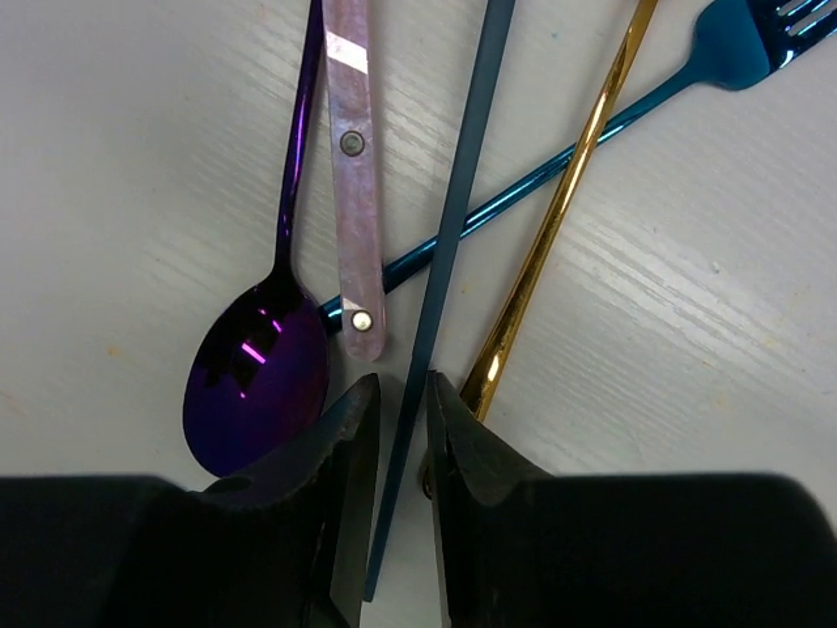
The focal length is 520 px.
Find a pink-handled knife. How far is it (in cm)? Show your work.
Location: (353, 160)
Edges: (334, 181), (377, 178)
Size in pixels = sqrt((377 - 334)**2 + (181 - 178)**2) = 43 px
True size ~ 1.1 cm
Depth = focal length * true size / size in pixels = 520 * 1.1 / 43 = 13.3 cm
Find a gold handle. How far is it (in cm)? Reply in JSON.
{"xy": [480, 385], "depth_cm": 15.1}
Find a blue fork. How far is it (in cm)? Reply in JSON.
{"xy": [748, 39], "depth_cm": 12.8}
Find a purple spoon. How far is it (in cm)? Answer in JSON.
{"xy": [256, 385], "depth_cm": 13.3}
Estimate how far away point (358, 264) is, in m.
0.137
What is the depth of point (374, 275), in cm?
13.9
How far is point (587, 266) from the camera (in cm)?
14.5
